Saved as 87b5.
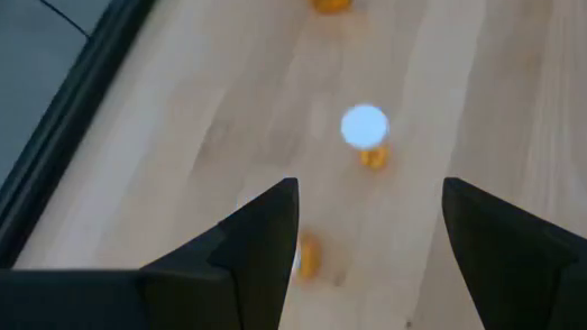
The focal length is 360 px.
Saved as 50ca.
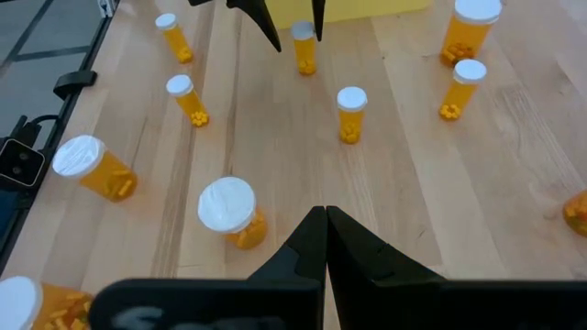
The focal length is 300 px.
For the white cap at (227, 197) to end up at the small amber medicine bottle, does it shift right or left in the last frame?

right

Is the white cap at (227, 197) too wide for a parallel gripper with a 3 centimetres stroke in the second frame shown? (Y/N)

Y

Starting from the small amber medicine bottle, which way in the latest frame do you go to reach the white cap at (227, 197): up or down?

down

